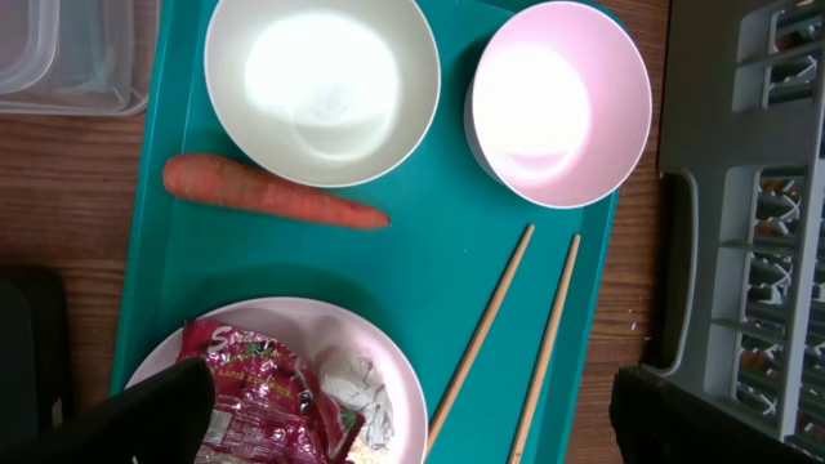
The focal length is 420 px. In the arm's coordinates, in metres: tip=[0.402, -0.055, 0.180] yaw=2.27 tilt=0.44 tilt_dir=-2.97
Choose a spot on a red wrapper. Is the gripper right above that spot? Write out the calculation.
Red wrapper: at (279, 424)
Where the gripper would land: (346, 263)
Gap right in the image ≈ -0.042 m
Gap up in the image ≈ -0.090 m
Image right, in the arm's axes = (cos(yaw), sin(yaw)) = (cos(2.27), sin(2.27)) = (-0.644, 0.765)
Image up, in the arm's axes = (-sin(yaw), cos(yaw)) = (-0.765, -0.644)
Move = gap right × image right + gap up × image up = -0.042 × (-0.644, 0.765) + (-0.090) × (-0.765, -0.644) = (0.096, 0.026) m
Goal = tip + move = (0.402, -0.055) + (0.096, 0.026) = (0.498, -0.029) m
Length of the move = √(0.096² + 0.026²) = 0.099 m
Lined up (within 0.02 m)? 0.099 ≥ 0.02, so no
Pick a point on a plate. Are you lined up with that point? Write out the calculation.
Plate: at (311, 324)
Where the gripper would land: (346, 263)
Gap right in the image ≈ -0.023 m
Gap up in the image ≈ -0.035 m
Image right, in the arm's axes = (cos(yaw), sin(yaw)) = (cos(2.27), sin(2.27)) = (-0.644, 0.765)
Image up, in the arm's axes = (-sin(yaw), cos(yaw)) = (-0.765, -0.644)
Move = gap right × image right + gap up × image up = -0.023 × (-0.644, 0.765) + (-0.035) × (-0.765, -0.644) = (0.042, 0.005) m
Goal = tip + move = (0.402, -0.055) + (0.042, 0.005) = (0.444, -0.050) m
Length of the move = √(0.042² + 0.005²) = 0.042 m
Lined up (within 0.02 m)? 0.042 ≥ 0.02, so no
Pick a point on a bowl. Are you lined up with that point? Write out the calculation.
Bowl: at (325, 68)
Where the gripper would land: (346, 263)
Gap right in the image ≈ -0.013 m
Gap up in the image ≈ 0.120 m
Image right, in the arm's axes = (cos(yaw), sin(yaw)) = (cos(2.27), sin(2.27)) = (-0.644, 0.765)
Image up, in the arm's axes = (-sin(yaw), cos(yaw)) = (-0.765, -0.644)
Move = gap right × image right + gap up × image up = -0.013 × (-0.644, 0.765) + 0.120 × (-0.765, -0.644) = (-0.083, -0.087) m
Goal = tip + move = (0.402, -0.055) + (-0.083, -0.087) = (0.319, -0.142) m
Length of the move = √((-0.083)² + (-0.087)²) = 0.120 m
Lined up (within 0.02 m)? 0.120 ≥ 0.02, so no
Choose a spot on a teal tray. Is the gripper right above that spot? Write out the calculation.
Teal tray: at (410, 272)
Where the gripper would land: (346, 263)
Gap right in the image ≈ 0.042 m
Gap up in the image ≈ -0.007 m
Image right, in the arm's axes = (cos(yaw), sin(yaw)) = (cos(2.27), sin(2.27)) = (-0.644, 0.765)
Image up, in the arm's axes = (-sin(yaw), cos(yaw)) = (-0.765, -0.644)
Move = gap right × image right + gap up × image up = 0.042 × (-0.644, 0.765) + (-0.007) × (-0.765, -0.644) = (-0.022, 0.037) m
Goal = tip + move = (0.402, -0.055) + (-0.022, 0.037) = (0.380, -0.018) m
Length of the move = √((-0.022)² + 0.037²) = 0.043 m
Lined up (within 0.02 m)? 0.043 ≥ 0.02, so no
